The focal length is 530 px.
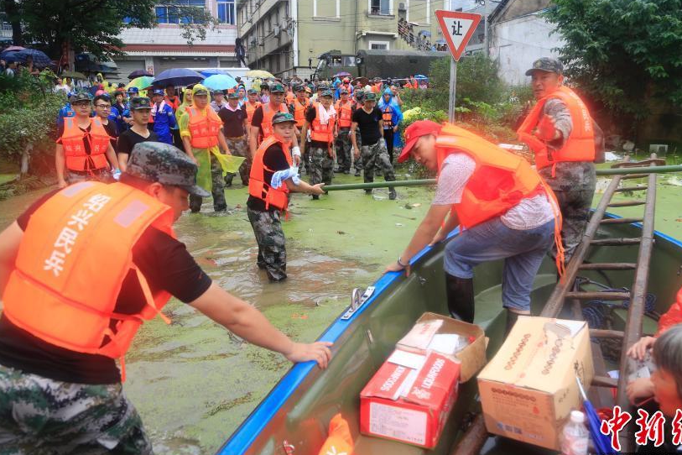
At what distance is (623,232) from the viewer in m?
4.62

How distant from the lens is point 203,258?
6.27 meters

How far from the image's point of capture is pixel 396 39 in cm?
3360

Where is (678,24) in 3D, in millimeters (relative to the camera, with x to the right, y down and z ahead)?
(8373, -5030, 12992)

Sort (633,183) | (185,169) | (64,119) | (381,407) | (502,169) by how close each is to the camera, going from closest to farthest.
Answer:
1. (185,169)
2. (381,407)
3. (502,169)
4. (64,119)
5. (633,183)

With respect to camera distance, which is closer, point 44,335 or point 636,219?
point 44,335

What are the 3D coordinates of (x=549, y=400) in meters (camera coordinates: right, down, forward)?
(0.80, 0.66, 2.02)

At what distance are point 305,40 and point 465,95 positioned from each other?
2170 cm

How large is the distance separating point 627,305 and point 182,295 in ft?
11.7

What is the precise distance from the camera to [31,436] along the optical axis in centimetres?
171

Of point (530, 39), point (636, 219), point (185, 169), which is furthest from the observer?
point (530, 39)

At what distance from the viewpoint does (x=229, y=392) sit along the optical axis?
11.7 feet

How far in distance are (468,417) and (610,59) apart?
1464 centimetres

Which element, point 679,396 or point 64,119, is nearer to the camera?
point 679,396

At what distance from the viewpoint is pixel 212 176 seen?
813 centimetres

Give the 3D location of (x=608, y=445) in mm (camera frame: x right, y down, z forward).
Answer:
(938, 763, 1856)

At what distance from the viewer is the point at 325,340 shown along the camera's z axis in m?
2.50

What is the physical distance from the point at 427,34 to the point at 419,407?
34.5 metres

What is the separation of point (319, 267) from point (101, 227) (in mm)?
4439

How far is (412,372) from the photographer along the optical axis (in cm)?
249

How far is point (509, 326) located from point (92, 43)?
24352mm

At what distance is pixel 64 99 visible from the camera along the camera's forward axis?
1301cm
